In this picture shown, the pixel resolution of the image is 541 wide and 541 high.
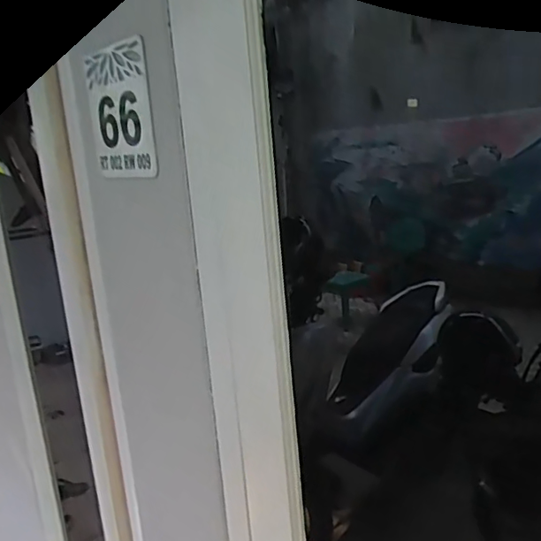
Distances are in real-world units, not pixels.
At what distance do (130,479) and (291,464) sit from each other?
48.0 cm

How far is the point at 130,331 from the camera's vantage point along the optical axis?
827 mm

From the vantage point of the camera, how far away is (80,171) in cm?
82.8

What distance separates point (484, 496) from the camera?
1628 millimetres

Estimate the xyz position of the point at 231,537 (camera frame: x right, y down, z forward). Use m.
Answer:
(-0.048, 0.325, 0.680)

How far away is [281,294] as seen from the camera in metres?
0.517

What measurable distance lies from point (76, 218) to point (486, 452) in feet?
4.453

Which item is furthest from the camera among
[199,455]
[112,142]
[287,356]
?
[199,455]

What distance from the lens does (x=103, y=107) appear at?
694 millimetres

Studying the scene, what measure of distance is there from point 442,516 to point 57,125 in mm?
2249

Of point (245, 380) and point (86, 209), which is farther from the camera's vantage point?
point (86, 209)

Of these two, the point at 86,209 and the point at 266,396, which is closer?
the point at 266,396

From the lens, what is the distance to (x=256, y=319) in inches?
24.44

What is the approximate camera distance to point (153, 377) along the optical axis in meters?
0.872

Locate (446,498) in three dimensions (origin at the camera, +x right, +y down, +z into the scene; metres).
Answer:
(0.747, 0.965, 2.365)

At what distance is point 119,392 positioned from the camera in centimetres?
86.1

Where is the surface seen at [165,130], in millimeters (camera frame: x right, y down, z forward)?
(-114, -153, 609)

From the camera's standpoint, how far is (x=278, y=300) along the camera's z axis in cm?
51.5

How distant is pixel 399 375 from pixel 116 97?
2.278m

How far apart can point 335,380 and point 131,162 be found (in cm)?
234.8

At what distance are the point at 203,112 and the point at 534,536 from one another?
156.4 cm

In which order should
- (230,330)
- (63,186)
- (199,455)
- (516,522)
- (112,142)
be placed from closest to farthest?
(230,330)
(112,142)
(63,186)
(199,455)
(516,522)

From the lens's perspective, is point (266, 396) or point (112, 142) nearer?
point (266, 396)
